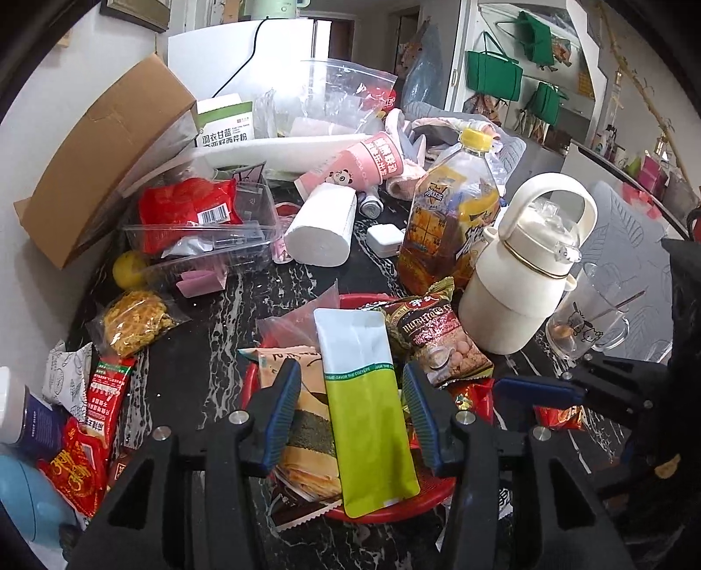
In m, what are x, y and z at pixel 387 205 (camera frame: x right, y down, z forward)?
(0.071, -0.171, 0.481)

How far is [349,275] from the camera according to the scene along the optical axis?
33.8cm

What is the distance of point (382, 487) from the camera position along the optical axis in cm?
12.3

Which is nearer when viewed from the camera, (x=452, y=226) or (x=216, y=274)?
(x=452, y=226)

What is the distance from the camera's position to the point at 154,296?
257 mm

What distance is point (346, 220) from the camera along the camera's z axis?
13.07 inches

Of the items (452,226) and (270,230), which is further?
(270,230)

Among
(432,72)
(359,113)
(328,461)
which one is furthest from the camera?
(432,72)

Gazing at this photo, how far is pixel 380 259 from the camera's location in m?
0.365

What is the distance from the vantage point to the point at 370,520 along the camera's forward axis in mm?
111

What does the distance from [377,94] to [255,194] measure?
0.299 metres

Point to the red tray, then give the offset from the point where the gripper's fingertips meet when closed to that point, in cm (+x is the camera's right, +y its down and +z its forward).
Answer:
[394,511], offset (2.6, 8.6, -1.5)

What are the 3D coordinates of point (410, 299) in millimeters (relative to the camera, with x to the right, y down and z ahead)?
(44, 2, 192)

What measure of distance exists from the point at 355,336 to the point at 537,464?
0.126 m

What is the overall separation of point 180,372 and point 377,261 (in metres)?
0.276

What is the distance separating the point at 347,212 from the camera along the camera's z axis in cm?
34.4

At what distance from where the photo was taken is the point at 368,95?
1.289 ft

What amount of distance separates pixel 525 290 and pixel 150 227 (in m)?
0.375
